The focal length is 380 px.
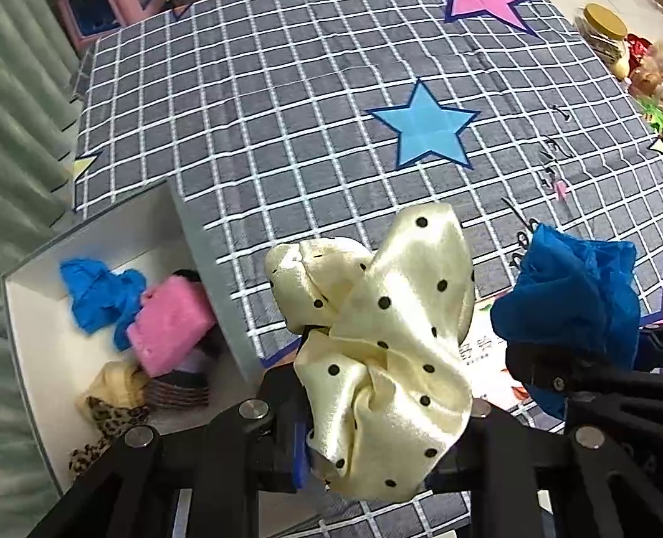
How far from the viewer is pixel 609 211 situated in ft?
1.223

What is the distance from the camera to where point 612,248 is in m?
0.133

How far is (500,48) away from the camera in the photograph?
1.450ft

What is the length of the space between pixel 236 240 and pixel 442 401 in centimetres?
31.9

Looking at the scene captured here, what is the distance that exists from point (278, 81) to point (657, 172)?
0.541 meters

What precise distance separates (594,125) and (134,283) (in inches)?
23.00

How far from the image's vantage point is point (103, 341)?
1.109 feet

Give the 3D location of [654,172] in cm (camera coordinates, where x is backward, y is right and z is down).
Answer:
(-38.4, 45.4, -12.8)

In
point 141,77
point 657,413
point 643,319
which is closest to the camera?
point 657,413

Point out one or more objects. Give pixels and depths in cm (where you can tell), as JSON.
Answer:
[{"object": "checked cloth", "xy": [309, 96], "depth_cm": 41.1}, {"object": "cream dotted scrunchie", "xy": [382, 351], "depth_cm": 7.8}, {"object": "box", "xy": [28, 314]}]

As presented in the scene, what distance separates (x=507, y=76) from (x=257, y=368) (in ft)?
1.525

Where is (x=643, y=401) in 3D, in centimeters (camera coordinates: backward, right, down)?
(-6.8, 7.7, 3.6)

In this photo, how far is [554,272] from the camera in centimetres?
12.0

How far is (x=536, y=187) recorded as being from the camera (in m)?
0.381

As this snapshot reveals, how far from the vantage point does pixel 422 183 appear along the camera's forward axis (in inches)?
15.14

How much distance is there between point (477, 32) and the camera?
17.77 inches

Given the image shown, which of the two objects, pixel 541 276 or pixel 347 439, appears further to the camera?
pixel 541 276

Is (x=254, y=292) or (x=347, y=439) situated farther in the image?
(x=254, y=292)
